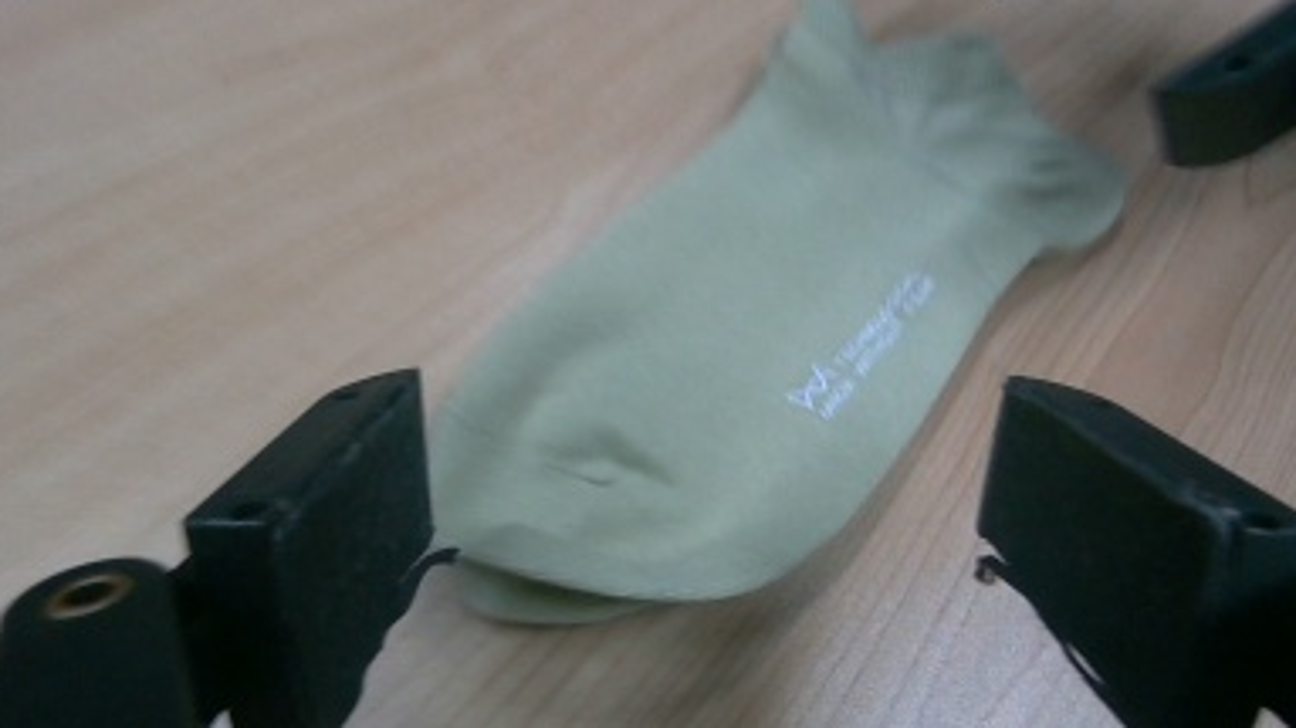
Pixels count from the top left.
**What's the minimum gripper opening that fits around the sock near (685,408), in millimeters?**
about 83 mm

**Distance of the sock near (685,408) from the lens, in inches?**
about 6 in

